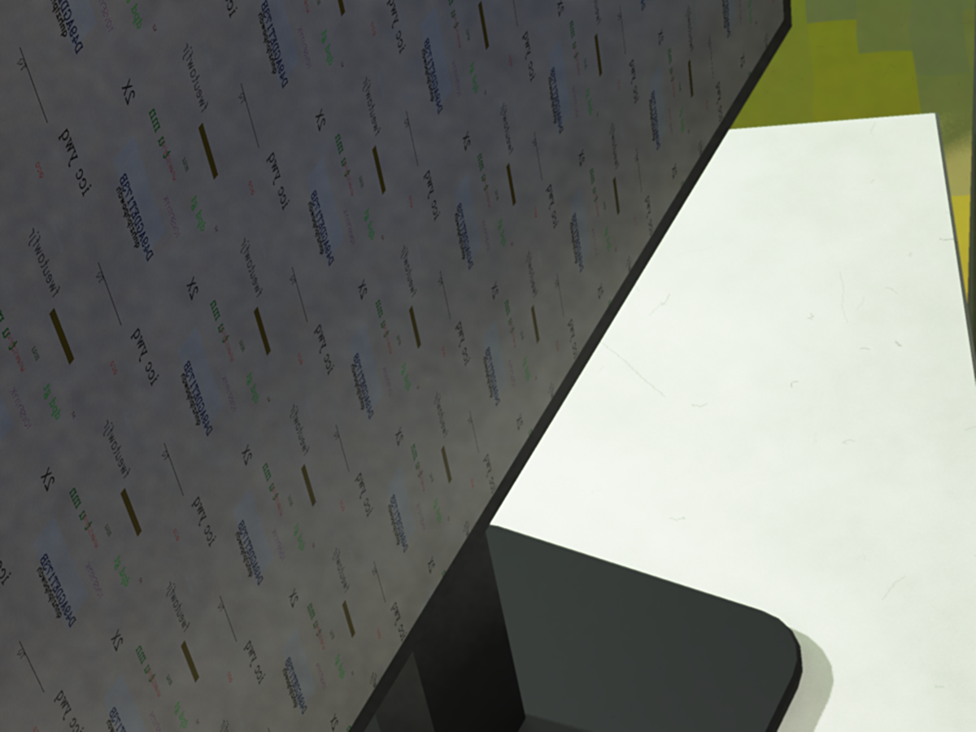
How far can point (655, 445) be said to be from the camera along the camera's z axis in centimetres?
101.2

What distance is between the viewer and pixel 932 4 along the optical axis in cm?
241.1

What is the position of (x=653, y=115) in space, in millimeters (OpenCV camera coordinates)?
(59, -90, 842)

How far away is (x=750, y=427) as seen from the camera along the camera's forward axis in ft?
3.321

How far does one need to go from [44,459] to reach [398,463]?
0.192 metres

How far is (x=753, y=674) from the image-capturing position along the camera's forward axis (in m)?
0.915

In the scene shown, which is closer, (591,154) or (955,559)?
(591,154)

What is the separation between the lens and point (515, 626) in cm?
94.6

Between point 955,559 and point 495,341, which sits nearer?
point 495,341

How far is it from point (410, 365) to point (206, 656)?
0.389 feet

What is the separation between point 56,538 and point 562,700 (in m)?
0.393

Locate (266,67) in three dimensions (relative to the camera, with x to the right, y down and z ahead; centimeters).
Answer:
(-5.6, -7.5, 59.1)

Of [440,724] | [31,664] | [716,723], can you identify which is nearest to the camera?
[31,664]

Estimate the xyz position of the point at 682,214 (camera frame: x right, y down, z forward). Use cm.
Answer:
(9.2, -7.1, 110.4)

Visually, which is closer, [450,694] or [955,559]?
[450,694]

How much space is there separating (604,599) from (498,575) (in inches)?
1.81

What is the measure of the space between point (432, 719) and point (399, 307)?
0.196 metres

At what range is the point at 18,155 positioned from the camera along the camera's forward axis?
507 millimetres

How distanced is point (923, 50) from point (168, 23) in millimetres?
1906

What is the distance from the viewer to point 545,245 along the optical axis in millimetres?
783

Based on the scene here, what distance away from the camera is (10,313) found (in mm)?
520

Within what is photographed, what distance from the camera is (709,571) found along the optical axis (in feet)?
3.162

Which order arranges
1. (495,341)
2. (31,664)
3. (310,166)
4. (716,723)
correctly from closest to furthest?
(31,664), (310,166), (495,341), (716,723)
